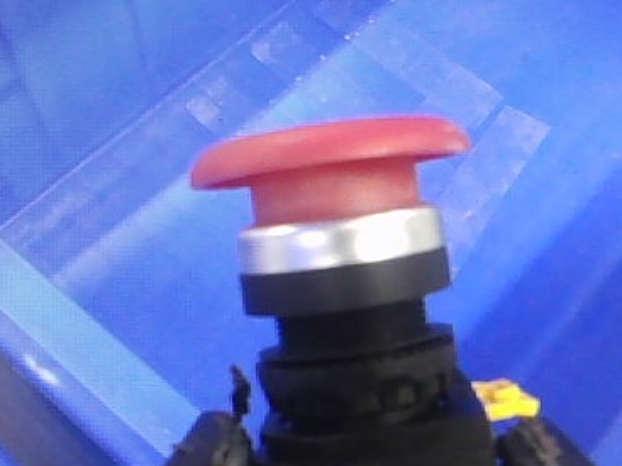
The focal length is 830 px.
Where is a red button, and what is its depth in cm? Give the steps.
Pixel: (334, 170)
Opposite edges: (325, 125), (337, 217)
Span in pixels = sqrt((337 - 325)**2 + (217 - 125)**2) = 93 px
Real span ~ 1.2 cm
Depth = focal length * real span / span in pixels = 830 * 1.2 / 93 = 10.7 cm
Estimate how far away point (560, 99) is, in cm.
49.4
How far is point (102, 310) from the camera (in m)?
0.407
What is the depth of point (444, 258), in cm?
11.5
